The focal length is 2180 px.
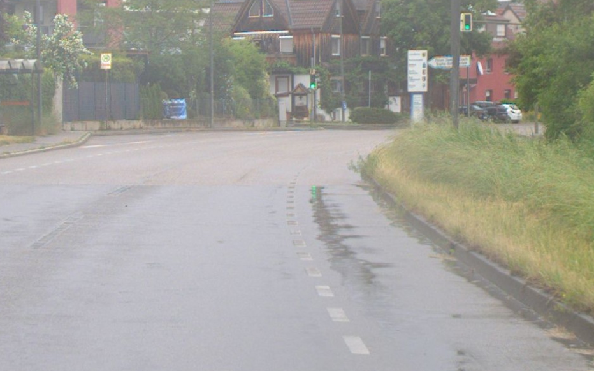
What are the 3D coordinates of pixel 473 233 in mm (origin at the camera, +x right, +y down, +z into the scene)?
(1784, 481, 22263)

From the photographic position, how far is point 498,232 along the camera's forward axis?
69.3 feet

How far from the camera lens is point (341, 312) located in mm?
16014

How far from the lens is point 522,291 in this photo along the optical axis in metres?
17.6

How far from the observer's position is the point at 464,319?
603 inches

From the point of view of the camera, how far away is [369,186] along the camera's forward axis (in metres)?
39.2

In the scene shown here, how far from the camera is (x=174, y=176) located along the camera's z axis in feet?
138

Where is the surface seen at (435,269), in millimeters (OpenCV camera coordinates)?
(1267, 758, 20104)

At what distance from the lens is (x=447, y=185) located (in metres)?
31.0

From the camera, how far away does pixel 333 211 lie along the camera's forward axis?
29.9 meters

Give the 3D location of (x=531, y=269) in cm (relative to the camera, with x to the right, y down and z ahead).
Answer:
(188, 67, 1772)

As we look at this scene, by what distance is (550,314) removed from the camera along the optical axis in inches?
640
